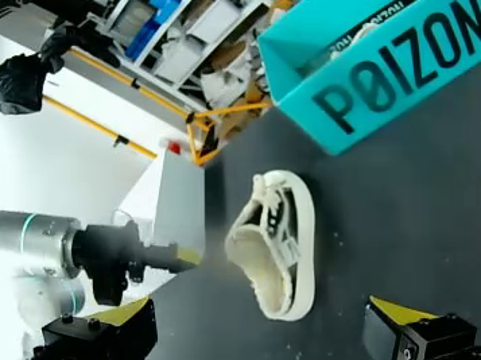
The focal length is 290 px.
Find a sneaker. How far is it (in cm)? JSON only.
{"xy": [270, 237], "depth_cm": 38.7}
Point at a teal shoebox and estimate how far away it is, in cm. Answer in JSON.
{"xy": [338, 80], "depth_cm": 35.8}
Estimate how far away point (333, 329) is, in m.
0.358
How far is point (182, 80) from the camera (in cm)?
234.3
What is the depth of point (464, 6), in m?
0.242
